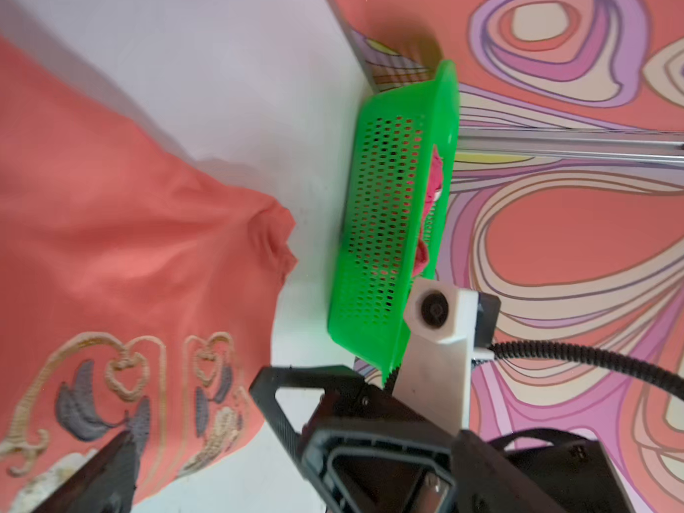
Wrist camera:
Compute the depth of point column 52, row 47 in camera coordinates.
~10.7 centimeters
Ranking point column 550, row 251 and point column 96, row 338 by distance from the camera, which comes out farther?
point column 550, row 251
Is the distance from the camera to point column 584, row 509 greater than the distance to point column 389, row 0?
no
How far does point column 456, row 271 lie from the point of view of this shot?
~66.5 centimeters
Check whether the distance from the camera to point column 283, row 338 is below 20 centimeters.
no
Can you measure point column 550, row 251 to point column 389, row 0?
~46.0 centimeters
